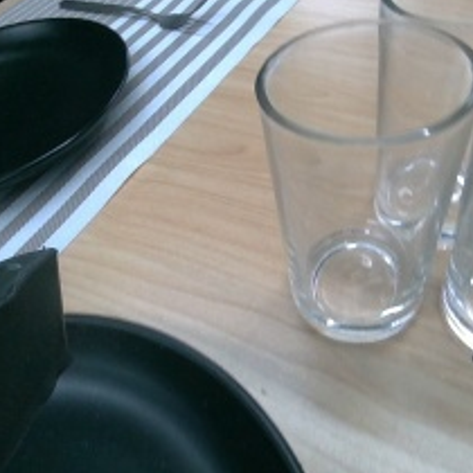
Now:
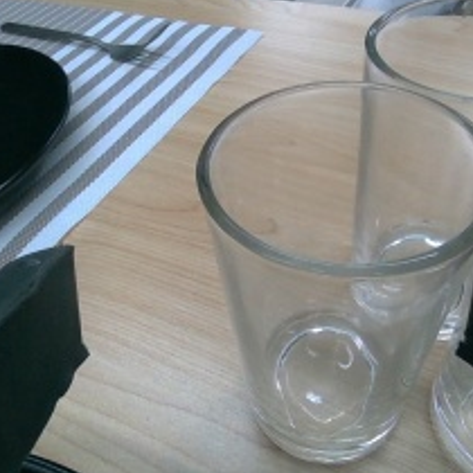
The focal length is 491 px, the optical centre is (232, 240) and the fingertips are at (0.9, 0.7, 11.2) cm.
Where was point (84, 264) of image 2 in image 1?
[146, 198]
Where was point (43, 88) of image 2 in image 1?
[105, 54]
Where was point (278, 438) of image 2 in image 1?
[316, 325]
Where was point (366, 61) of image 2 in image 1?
[381, 4]
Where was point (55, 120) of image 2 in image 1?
[116, 81]
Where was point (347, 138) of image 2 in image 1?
[370, 87]
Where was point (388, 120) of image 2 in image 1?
[400, 57]
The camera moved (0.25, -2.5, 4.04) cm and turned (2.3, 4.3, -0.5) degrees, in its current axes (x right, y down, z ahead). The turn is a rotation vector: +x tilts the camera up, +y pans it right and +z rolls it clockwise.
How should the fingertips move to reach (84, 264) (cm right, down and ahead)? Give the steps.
Same point in image 1: (146, 198)
Lens distortion: small
Without the rotation = (146, 198) rotated by (-2.3, -4.3, 0.5) degrees = (108, 216)
Parallax in y = 216 − 264 = -48 px
Pixels from centre = 216 − 240 = -24 px
Depth = (focal length × move down − pixels from centre × move ahead) / parallax = (491 × (-2.5) − (-24) × 4.04) / (-48) = (-1227.5 − (-96.96)) / (-48) = -1130.54 / (-48) = 23.6 cm
Right of the camera = (x − centre x) × depth / focal length = (84 − 232) × 23.6 / 491 = -7.1 cm
Down from the camera = (y − centre y) × depth / focal length = (264 − 240) × 23.6 / 491 = 1.2 cm
From the fingertips = (right, down, depth) − fingertips = (-7.1, 1.2, 23.6) − (0.9, 0.7, 11.2) = (-8.0, 0.5, 12.4) cm
If I closed now, would that point be between the fingertips? no
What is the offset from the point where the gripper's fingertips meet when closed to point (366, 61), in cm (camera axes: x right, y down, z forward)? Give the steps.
Same point in image 1: (381, 4)
Lens distortion: small
Without the rotation = (381, 4) rotated by (-2.3, -4.3, 0.5) degrees = (341, 33)
Parallax in y = 33 − 61 = -28 px
Pixels from centre = 33 − 240 = -207 px
Depth = (focal length × move down − pixels from centre × move ahead) / parallax = (491 × (-2.5) − (-207) × 4.04) / (-28) = (-1227.5 − (-836.28)) / (-28) = -391.22 / (-28) = 14.0 cm
Right of the camera = (x − centre x) × depth / focal length = (366 − 232) × 14.0 / 491 = 3.8 cm
Down from the camera = (y − centre y) × depth / focal length = (61 − 240) × 14.0 / 491 = -5.1 cm
From the fingertips = (right, down, depth) − fingertips = (3.8, -5.1, 14.0) − (0.9, 0.7, 11.2) = (2.9, -5.8, 2.8) cm
If I closed now, would that point be between the fingertips? no
